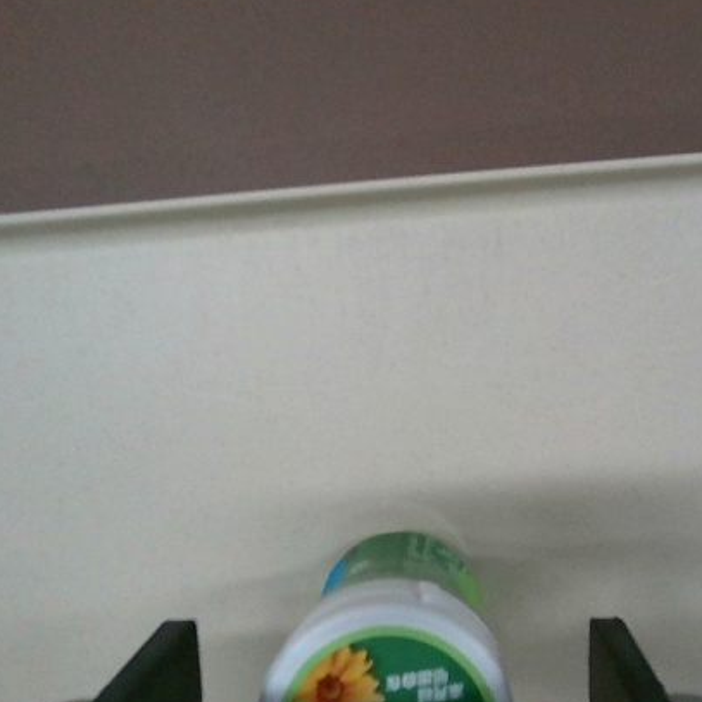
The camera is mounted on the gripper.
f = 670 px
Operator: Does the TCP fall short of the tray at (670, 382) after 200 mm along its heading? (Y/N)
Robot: N
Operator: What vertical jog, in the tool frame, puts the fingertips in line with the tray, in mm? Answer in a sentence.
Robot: Viewed through the wrist-mounted camera, the tray is displaced vertically from the gripper's boresight by 49 mm up.
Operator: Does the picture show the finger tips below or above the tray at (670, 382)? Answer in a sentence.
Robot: In the picture, the finger tips are below the tray at (670, 382).
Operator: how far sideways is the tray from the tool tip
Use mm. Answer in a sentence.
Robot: To line the gripper up with the tray, it needs to move 87 mm to the right.
